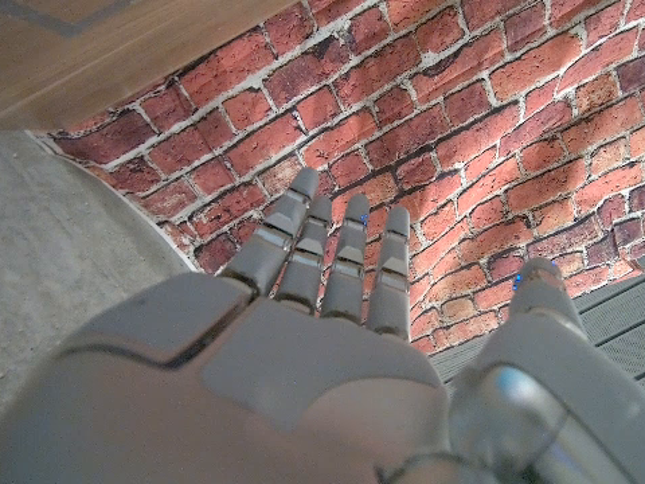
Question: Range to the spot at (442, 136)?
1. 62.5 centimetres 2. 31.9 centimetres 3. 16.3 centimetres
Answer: 1

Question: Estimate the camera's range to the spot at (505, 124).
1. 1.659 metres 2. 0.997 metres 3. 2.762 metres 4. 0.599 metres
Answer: 4

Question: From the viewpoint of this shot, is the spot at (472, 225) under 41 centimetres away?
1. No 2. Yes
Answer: 1

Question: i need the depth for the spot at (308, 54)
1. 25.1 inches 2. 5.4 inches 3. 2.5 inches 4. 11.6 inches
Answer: 1

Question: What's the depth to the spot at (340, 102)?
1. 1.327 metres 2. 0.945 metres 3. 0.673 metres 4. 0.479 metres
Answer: 3

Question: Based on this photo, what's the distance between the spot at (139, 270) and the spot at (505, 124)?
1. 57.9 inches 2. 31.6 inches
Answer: 2

